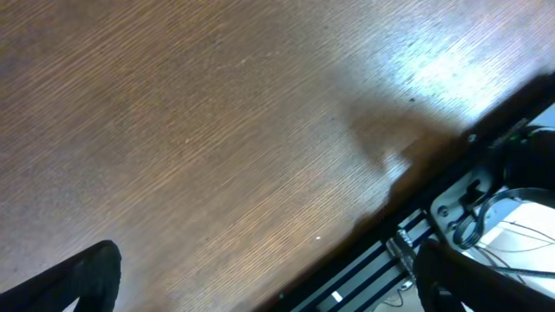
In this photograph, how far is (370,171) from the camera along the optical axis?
0.254 metres

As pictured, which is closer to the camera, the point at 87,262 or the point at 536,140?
the point at 87,262

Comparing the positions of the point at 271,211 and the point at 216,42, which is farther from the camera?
the point at 271,211

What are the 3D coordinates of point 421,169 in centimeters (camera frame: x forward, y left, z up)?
(26.5, -13.6, -1.2)

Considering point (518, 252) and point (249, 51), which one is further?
point (518, 252)

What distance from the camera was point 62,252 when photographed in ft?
0.701

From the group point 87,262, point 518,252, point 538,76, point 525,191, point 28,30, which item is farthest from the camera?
point 518,252

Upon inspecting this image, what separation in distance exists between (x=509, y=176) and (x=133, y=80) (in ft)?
1.031

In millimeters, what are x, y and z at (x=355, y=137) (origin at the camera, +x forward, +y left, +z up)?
(244, -66, 17)

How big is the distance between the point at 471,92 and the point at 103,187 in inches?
12.78

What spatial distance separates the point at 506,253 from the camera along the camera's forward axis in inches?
11.89

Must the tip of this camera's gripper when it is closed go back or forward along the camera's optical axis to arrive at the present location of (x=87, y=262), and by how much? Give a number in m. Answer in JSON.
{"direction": "back", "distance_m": 0.021}

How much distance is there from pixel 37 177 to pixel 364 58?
26.3cm

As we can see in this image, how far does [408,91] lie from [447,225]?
4.93 inches

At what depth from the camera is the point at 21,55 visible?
0.598 ft

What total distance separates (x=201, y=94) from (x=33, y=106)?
0.112 m

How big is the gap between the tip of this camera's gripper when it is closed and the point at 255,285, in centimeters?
18.0

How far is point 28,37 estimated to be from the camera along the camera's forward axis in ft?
0.593

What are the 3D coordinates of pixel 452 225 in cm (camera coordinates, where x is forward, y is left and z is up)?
(25.0, -15.6, -6.2)

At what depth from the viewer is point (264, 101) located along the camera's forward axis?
0.726 feet

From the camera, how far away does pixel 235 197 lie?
23.3 centimetres

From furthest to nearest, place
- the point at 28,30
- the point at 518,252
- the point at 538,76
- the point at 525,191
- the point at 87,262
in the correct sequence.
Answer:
the point at 518,252 > the point at 538,76 > the point at 525,191 > the point at 28,30 > the point at 87,262

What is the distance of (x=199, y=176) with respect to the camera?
223mm

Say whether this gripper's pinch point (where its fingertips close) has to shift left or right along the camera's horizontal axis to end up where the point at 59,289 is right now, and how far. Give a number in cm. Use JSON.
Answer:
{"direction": "left", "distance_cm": 4.9}

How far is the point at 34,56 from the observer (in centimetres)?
18.4

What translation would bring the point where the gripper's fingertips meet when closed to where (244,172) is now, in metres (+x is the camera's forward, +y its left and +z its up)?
(0.135, 0.026, 0.021)

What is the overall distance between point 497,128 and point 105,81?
0.340 metres
